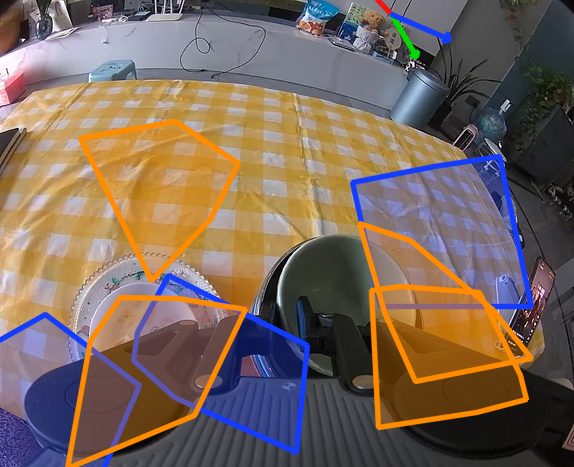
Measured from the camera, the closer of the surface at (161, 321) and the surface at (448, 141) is the surface at (161, 321).
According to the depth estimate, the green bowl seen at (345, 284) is 7.4 in from the camera.
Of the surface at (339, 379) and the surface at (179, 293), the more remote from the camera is the surface at (179, 293).
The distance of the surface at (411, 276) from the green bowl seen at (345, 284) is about 6.6 in.
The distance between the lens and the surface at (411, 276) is 12.1 in.
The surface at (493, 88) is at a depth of 58.1 in.
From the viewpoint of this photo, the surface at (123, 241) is 9.2 in away.
